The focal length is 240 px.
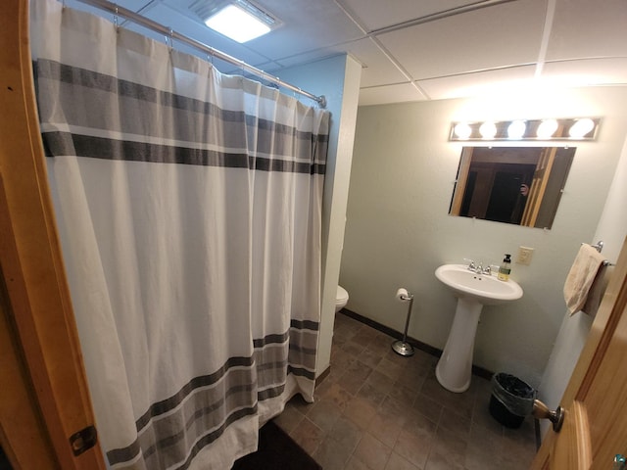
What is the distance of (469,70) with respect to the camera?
134 cm

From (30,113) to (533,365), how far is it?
2656mm

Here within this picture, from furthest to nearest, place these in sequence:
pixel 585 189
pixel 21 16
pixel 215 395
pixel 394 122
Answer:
pixel 394 122 > pixel 585 189 > pixel 215 395 > pixel 21 16

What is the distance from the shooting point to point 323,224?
4.84ft

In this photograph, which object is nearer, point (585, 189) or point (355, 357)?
point (585, 189)

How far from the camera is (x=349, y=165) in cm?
149

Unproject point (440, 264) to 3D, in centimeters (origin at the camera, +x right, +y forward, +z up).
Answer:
(107, 201, -25)

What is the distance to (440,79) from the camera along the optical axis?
149cm

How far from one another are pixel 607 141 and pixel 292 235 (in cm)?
191

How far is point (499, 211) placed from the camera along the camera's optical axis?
5.70 ft

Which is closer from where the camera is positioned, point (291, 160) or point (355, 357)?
point (291, 160)

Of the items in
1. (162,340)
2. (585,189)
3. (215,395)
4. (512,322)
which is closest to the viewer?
(162,340)

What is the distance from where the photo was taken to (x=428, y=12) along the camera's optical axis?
912 mm

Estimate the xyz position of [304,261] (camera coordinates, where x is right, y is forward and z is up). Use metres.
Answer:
(-0.06, 1.46, -0.17)

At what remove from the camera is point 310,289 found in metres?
1.50

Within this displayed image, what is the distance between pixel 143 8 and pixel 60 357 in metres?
1.50

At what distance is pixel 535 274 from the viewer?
164 centimetres

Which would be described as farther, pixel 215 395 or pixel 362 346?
pixel 362 346

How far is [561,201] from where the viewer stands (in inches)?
60.5

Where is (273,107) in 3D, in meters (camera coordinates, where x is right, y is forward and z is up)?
(-0.18, 1.10, 0.59)

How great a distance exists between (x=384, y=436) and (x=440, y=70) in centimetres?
218

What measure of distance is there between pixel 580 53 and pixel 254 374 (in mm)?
2170

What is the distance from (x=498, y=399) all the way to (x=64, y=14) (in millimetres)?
2652
